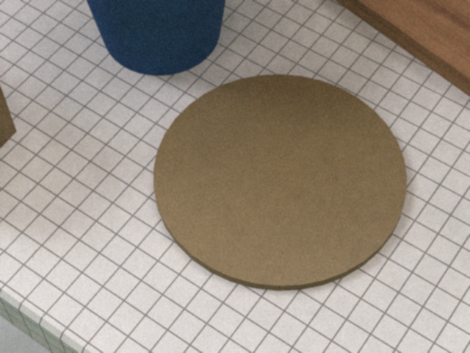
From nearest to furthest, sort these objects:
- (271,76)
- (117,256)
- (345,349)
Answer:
(345,349)
(117,256)
(271,76)

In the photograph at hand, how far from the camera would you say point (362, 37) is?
39.5 cm

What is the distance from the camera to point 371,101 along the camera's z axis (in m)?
0.376

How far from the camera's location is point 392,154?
1.168ft

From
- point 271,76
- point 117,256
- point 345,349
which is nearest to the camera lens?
point 345,349

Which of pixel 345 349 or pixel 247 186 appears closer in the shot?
pixel 345 349

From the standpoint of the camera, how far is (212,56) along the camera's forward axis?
39.0cm

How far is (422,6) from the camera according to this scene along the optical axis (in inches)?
15.41

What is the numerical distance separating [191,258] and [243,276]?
22 millimetres

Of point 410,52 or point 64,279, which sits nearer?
point 64,279

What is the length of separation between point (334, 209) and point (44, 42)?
0.149 meters

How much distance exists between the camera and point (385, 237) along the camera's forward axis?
33.6 cm

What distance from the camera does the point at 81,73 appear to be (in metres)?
0.386

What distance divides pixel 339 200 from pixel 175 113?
0.078 meters

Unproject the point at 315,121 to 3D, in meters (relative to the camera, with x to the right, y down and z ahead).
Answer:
(0.032, -0.022, 0.365)

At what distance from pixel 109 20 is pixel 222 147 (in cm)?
6.7

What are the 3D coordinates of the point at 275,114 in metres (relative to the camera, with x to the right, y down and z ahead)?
(0.016, -0.025, 0.367)

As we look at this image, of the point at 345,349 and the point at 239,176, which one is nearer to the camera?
the point at 345,349

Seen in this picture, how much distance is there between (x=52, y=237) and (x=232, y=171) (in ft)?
0.237

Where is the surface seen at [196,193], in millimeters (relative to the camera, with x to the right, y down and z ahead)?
(-15, 7, 347)

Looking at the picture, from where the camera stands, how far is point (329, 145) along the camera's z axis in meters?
0.359

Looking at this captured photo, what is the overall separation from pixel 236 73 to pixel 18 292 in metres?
0.128

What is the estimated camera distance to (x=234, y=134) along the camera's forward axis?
36.2 cm
